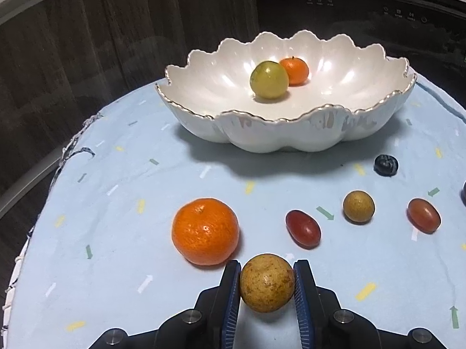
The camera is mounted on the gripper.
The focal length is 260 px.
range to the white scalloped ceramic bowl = 31 cm
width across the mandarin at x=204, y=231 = 4 cm
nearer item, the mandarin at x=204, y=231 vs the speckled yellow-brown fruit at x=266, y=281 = the speckled yellow-brown fruit
